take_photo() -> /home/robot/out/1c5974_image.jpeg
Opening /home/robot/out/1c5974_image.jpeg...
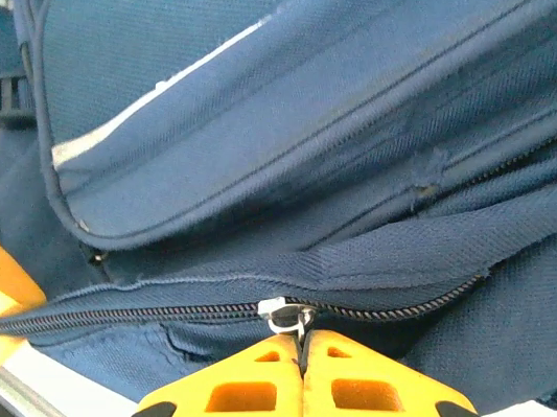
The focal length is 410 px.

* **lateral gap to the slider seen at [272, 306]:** 0.9 cm left
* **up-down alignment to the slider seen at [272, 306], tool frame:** 1.2 cm up
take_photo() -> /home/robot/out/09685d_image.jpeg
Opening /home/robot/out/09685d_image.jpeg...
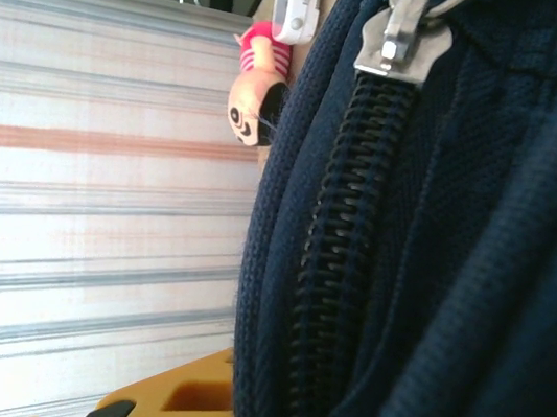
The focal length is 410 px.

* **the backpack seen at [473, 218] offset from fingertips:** 3.1 cm right, 3.7 cm up and 0.1 cm forward
